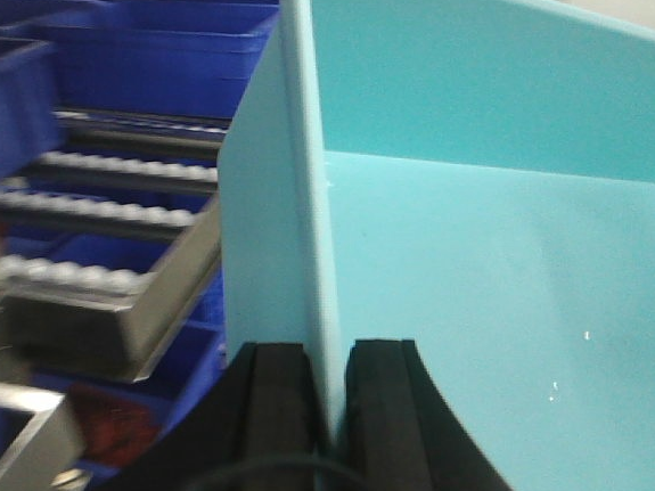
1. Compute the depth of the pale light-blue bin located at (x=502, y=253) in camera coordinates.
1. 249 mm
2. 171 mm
1. 249 mm
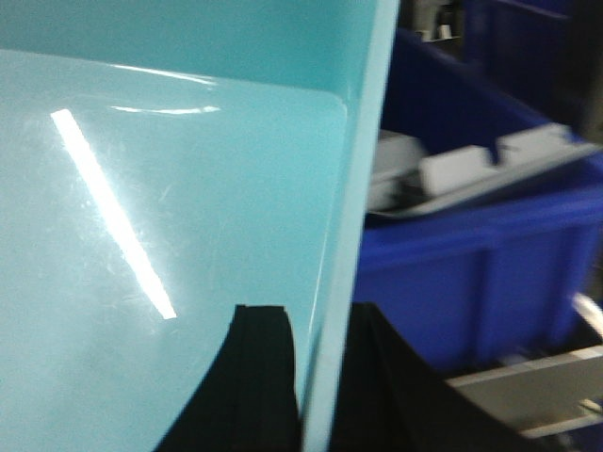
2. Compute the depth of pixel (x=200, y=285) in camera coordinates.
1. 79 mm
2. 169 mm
2. 169 mm
